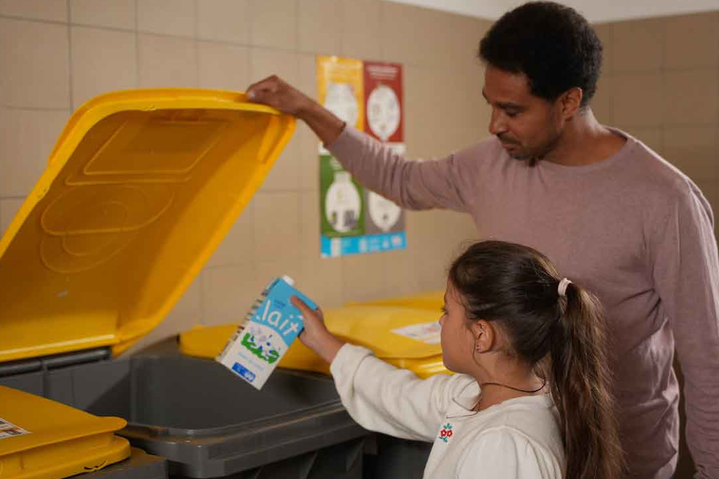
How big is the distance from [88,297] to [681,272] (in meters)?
1.35

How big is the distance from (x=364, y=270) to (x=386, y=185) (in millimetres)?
971

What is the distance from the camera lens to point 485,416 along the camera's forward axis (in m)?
1.57

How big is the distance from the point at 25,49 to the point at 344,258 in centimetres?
132

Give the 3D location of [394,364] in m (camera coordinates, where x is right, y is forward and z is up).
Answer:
(0.08, 2.12, -0.30)

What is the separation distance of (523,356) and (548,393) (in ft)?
0.26

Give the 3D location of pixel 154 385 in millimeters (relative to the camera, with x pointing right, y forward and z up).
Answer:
(-541, 2355, -386)

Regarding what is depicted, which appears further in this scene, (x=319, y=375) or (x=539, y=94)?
(x=319, y=375)

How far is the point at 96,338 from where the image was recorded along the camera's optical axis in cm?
222

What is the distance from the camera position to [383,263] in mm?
3294

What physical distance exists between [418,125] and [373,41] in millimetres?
398

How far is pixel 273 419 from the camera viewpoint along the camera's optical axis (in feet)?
5.79

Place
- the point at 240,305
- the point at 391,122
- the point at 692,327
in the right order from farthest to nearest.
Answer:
the point at 391,122 > the point at 240,305 > the point at 692,327

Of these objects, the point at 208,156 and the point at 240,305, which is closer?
the point at 208,156

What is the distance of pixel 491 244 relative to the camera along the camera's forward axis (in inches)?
65.4

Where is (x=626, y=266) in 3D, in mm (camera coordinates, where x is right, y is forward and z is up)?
(548, 1848, -55)

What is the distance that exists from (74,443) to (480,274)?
756 mm

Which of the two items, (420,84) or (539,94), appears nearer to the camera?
(539,94)

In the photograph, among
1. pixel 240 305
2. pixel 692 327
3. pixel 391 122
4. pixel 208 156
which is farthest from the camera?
pixel 391 122

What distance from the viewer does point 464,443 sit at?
5.10 ft

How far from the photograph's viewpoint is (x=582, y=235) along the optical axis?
188 centimetres

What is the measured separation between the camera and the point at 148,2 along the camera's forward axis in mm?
2469

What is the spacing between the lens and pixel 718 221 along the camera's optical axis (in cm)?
369
